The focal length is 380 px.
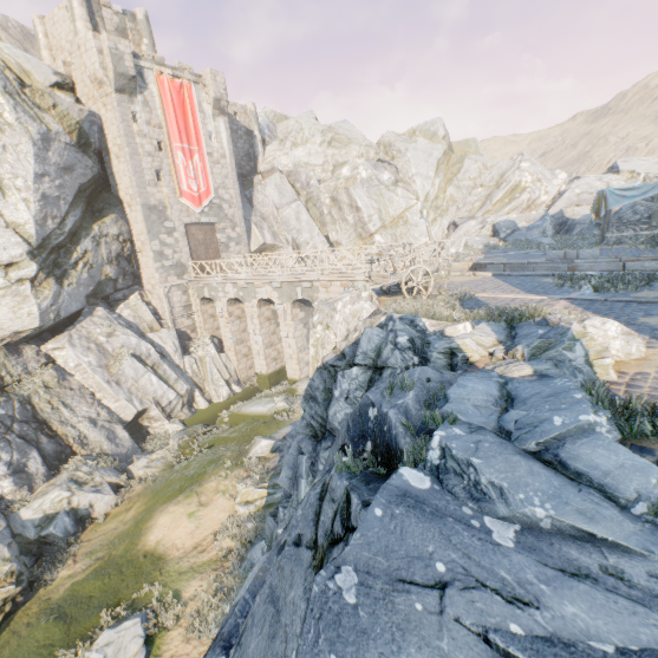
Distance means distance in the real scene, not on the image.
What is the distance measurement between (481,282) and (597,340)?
901 cm

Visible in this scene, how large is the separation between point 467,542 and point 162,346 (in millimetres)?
26273

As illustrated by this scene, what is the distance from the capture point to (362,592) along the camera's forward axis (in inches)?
97.1

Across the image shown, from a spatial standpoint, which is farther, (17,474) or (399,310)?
(17,474)

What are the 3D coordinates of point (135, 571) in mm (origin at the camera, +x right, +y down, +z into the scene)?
(-6704, 8412, 12846)

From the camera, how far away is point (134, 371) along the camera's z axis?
2299 cm

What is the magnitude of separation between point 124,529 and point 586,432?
17.1m

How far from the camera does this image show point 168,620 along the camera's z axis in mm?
10464

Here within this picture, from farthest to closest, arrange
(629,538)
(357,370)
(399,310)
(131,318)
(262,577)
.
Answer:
(131,318) > (399,310) > (357,370) > (262,577) > (629,538)

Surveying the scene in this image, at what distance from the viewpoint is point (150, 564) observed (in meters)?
13.0

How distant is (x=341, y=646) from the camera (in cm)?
218

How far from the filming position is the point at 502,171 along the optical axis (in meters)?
36.0

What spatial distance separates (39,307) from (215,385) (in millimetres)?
11132

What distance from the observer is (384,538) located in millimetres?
2910

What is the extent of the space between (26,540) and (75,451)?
4733 millimetres

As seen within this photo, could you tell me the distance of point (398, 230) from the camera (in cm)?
3717

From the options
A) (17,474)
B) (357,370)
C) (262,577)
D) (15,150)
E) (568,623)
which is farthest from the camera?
(15,150)

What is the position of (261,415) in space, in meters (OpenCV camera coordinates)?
(-3.74, 4.85, 20.97)

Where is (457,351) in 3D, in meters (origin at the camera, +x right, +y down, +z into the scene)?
(2.43, 0.43, 7.06)

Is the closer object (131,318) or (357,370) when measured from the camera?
(357,370)

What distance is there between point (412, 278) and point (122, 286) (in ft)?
70.8

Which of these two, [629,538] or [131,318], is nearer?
[629,538]

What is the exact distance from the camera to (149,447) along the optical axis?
21.6 m
